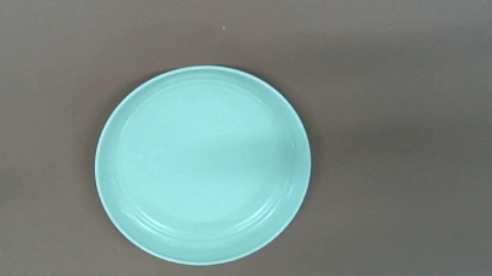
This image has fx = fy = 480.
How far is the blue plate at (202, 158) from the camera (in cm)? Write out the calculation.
Real size ≈ 19.8 cm
Edges: (101, 199), (304, 131)
Apparent size = √((304 − 101)² + (199 − 131)²) = 214 px
Depth = focal length × real size ÷ apparent size = 480 × 19.8 ÷ 214 = 44.4 cm
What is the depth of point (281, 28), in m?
0.425
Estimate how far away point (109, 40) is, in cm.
42.7
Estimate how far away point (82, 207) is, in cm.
47.7
